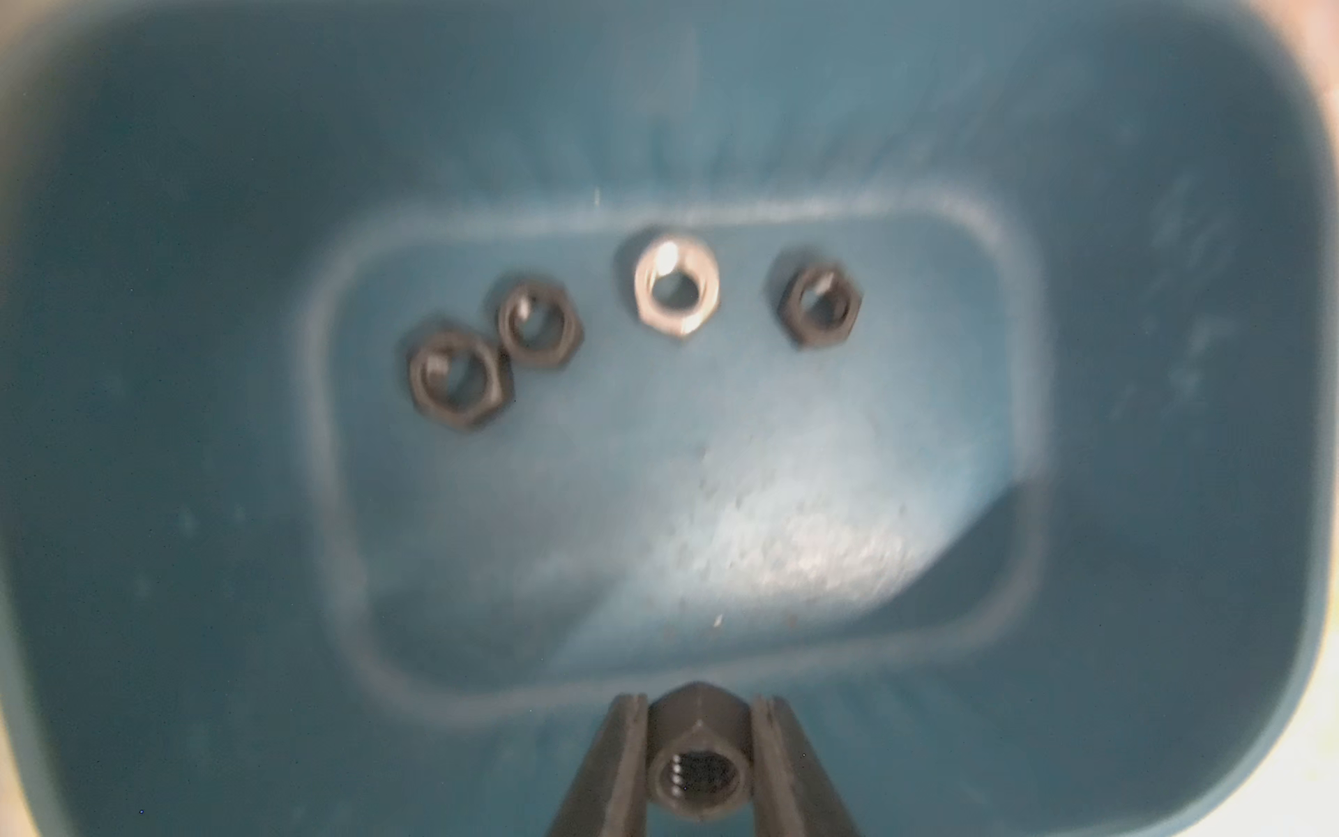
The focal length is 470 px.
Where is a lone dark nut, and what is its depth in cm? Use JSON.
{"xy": [819, 303], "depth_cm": 13.7}
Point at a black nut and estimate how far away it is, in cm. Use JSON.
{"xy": [697, 774], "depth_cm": 9.1}
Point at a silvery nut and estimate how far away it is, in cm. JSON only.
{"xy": [676, 288], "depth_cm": 13.4}
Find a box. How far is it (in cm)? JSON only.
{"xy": [181, 253], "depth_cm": 9.8}
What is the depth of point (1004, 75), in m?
0.10
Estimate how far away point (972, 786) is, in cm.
11.7
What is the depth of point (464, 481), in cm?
13.6
